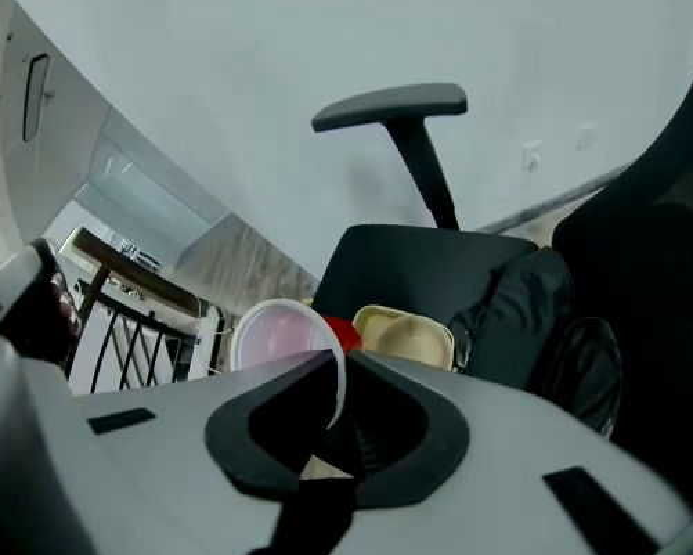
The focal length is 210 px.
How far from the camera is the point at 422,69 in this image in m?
0.343

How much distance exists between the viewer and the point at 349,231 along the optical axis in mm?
557

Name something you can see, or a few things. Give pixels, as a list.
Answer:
- pink bowl (282, 335)

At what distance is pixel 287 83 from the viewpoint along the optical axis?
0.356 m

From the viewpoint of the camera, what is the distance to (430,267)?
422 millimetres

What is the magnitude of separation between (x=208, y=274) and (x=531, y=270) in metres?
2.822

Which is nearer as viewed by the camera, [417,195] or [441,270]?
[441,270]

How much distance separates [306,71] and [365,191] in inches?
15.58

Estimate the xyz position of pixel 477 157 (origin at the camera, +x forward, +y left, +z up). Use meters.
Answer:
(0.550, -0.435, 0.379)

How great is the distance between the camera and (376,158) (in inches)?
21.69

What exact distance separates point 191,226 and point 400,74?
4026mm

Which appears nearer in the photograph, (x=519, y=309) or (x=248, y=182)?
(x=519, y=309)

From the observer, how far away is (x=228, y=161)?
1.656ft

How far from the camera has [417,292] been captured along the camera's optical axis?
41.6cm

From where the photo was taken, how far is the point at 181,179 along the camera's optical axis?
2.348 meters

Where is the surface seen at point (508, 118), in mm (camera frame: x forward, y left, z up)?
(433, -500, 461)

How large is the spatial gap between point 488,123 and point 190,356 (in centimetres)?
230.5

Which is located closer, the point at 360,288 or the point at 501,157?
the point at 360,288
